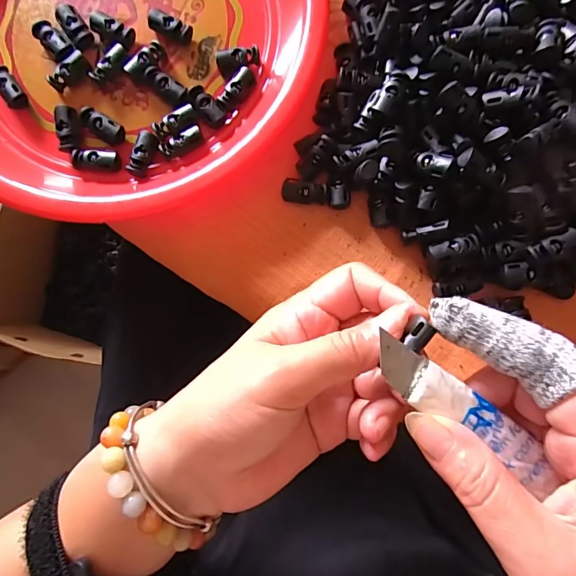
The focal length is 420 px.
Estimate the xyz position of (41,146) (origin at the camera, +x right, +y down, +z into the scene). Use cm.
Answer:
(-15.6, -8.9, 26.0)

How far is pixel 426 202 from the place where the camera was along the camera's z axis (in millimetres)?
236

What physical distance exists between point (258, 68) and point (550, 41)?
0.165m

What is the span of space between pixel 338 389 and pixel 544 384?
8.4 centimetres

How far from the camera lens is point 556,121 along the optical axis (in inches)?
8.55

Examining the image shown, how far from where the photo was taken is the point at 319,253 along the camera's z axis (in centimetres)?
25.4

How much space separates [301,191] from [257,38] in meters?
0.110

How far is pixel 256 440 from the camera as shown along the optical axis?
0.161 m

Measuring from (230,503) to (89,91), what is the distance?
25.4 centimetres

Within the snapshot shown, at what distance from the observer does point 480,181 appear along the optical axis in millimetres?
225

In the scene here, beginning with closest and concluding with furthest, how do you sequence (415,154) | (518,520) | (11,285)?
1. (518,520)
2. (415,154)
3. (11,285)

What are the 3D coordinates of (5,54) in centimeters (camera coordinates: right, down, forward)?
(-18.7, -15.4, 27.0)

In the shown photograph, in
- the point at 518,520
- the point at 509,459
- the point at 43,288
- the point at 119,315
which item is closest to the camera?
the point at 518,520

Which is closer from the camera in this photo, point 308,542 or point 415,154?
point 415,154

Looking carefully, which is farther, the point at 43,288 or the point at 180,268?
the point at 43,288

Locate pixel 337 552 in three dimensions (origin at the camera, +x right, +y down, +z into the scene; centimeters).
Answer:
(3.2, 16.8, 26.9)

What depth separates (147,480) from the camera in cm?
17.2

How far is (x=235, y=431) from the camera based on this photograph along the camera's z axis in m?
0.160

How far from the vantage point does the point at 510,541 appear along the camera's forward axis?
0.445 feet

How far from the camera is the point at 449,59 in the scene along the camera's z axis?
23.0 centimetres

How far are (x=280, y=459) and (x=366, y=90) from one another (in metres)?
0.208

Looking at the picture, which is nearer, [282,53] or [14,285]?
[282,53]

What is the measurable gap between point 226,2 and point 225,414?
0.855ft
